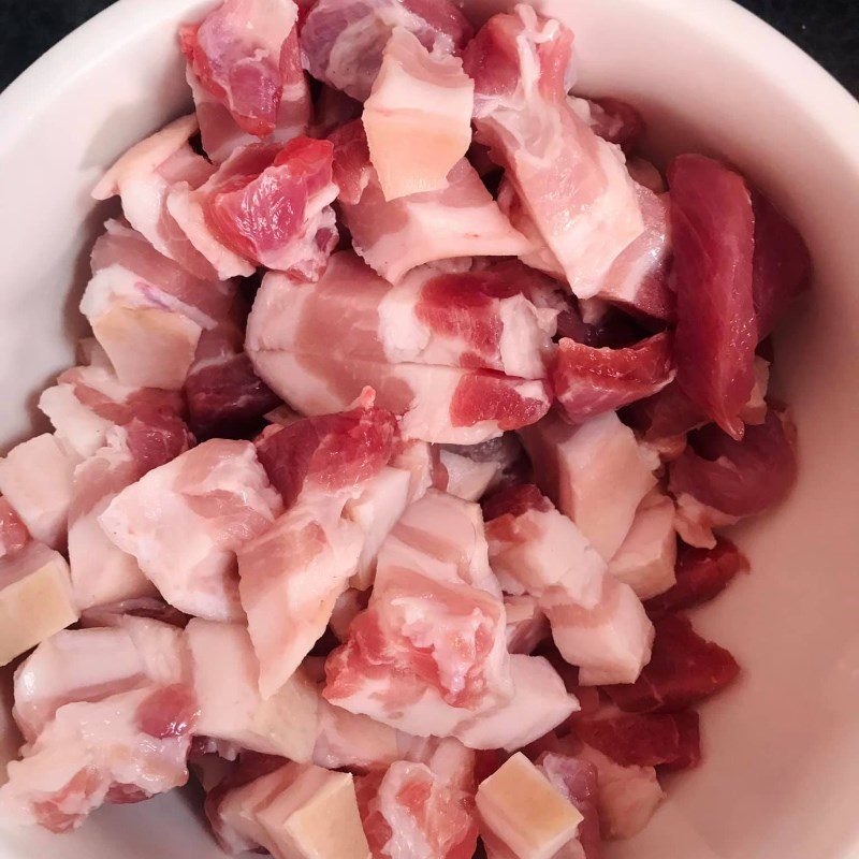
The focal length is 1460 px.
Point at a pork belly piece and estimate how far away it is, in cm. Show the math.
Position in the image: (408, 318)
Edge pixels: (253, 309), (554, 326)
Size in the image = √((554 - 253)² + (326 - 309)²) = 301 px
Physical size ≈ 5.2 cm
Depth = focal length · physical size / size in the image = 1460 · 5.2 / 301 = 25.2 cm
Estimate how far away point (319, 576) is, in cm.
24.2
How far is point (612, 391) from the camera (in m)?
0.251
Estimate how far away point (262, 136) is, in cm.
24.6
